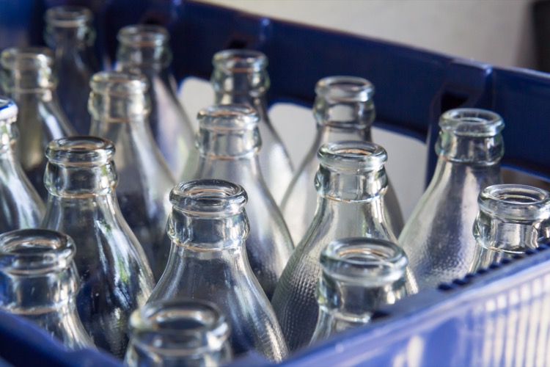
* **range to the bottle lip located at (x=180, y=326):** 39 cm
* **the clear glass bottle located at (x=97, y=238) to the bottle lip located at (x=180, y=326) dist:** 13 cm
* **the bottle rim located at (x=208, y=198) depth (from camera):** 46 cm
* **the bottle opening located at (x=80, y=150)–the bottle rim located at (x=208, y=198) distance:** 7 cm
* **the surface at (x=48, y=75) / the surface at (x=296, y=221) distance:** 14 cm
